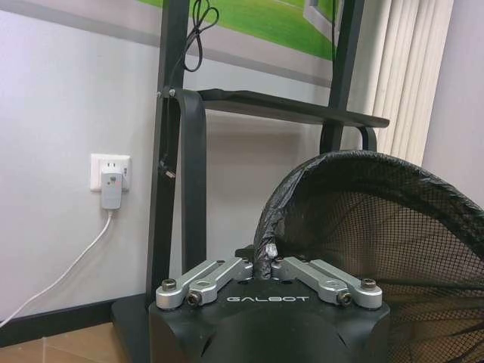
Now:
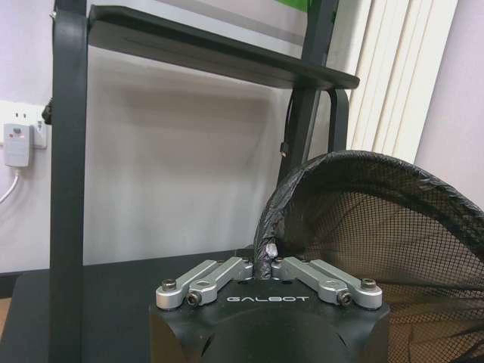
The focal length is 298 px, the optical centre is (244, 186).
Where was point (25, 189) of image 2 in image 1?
[111, 227]
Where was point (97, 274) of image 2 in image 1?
hidden
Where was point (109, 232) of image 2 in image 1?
[176, 259]
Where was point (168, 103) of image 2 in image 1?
[223, 144]
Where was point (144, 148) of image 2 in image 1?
hidden
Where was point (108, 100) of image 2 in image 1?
hidden
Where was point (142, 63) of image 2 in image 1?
hidden
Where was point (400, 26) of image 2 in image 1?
[404, 69]
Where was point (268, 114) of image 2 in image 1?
[299, 146]
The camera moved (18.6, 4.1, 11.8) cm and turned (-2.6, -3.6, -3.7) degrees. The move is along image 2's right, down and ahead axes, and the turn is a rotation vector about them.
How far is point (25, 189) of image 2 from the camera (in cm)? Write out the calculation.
Match in image 1: (111, 227)
Lens distortion: small
Without the rotation = (111, 227) rotated by (2.6, 3.6, 3.7) degrees = (132, 205)
Parallax in x = 132 - 25 = 107 px
Pixels from centre = 132 - 244 = -112 px
Depth = (focal length * move right - pixels from centre * move ahead) / parallax = (298 * 18.6 - (-112) * 11.8) / 107 = (5542.8 - (-1321.6)) / 107 = 6864.4 / 107 = 64.2 cm
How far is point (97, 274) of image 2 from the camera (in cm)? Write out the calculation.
Match in image 1: hidden, so can't triangulate
Depth by eye: about 66.2 cm
